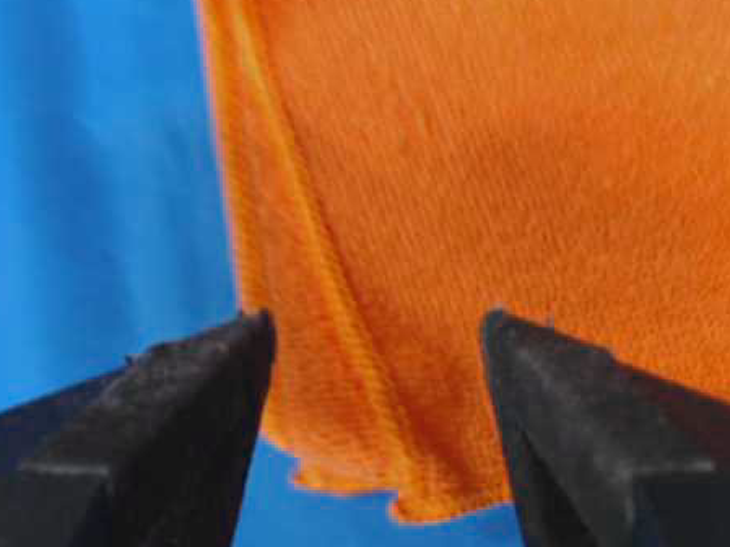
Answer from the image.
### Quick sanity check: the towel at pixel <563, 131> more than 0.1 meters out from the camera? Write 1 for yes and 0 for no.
1

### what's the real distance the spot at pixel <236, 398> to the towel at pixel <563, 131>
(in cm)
12.9 centimeters

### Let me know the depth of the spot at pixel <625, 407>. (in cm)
10.2 centimeters

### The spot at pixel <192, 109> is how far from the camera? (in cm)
25.6 centimeters

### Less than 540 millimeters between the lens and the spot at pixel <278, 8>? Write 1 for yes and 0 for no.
1

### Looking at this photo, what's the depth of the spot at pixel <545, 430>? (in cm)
11.4 centimeters

